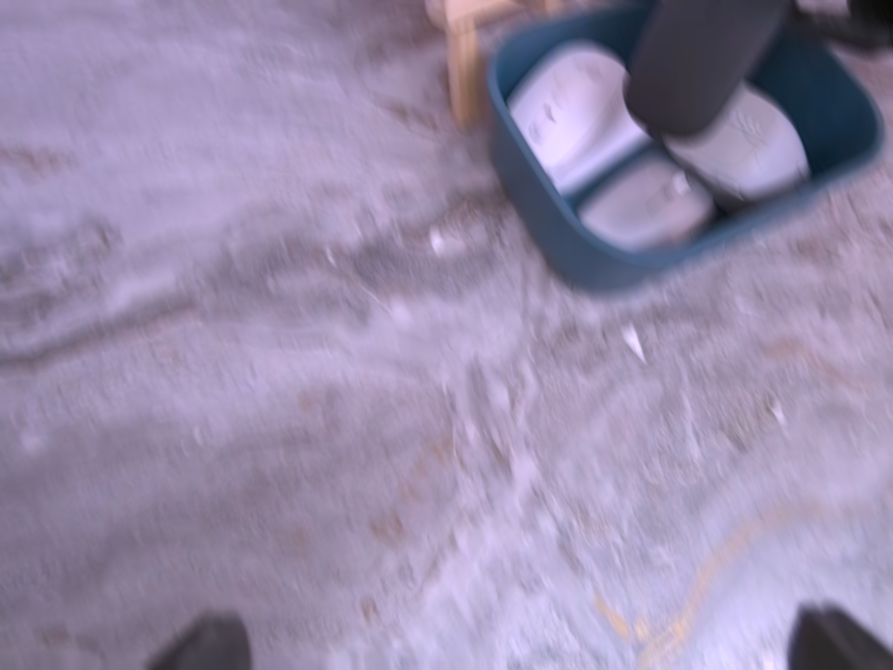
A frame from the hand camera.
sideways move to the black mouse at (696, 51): 3.4 in right
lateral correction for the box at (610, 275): right
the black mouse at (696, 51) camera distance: 11.1 in
